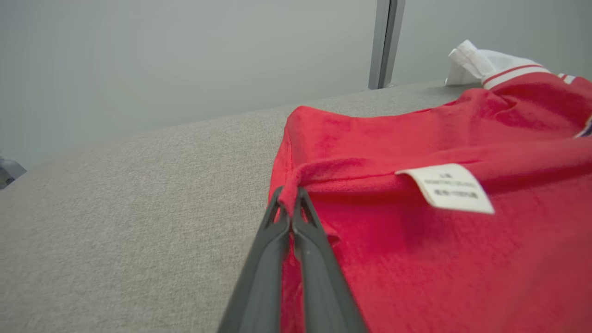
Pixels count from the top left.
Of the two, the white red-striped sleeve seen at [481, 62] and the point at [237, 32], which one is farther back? the point at [237, 32]
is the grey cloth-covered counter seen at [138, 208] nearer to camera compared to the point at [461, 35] yep
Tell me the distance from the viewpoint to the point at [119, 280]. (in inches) 5 in
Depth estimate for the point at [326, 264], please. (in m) 0.06 m
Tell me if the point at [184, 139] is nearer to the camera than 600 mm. yep
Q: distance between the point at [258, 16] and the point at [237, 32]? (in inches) 2 in
